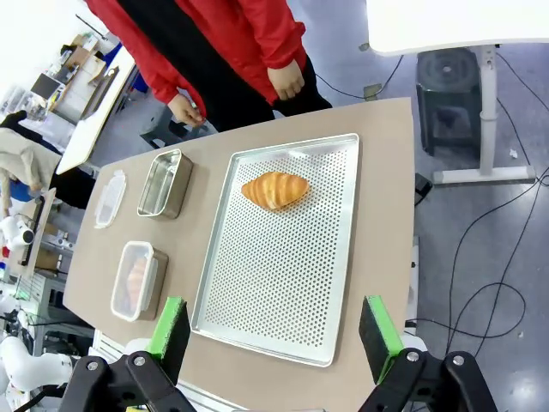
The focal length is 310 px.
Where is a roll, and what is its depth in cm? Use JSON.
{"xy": [274, 190], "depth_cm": 56.2}
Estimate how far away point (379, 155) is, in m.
0.522
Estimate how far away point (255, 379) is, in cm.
48.5
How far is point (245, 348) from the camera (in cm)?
50.8
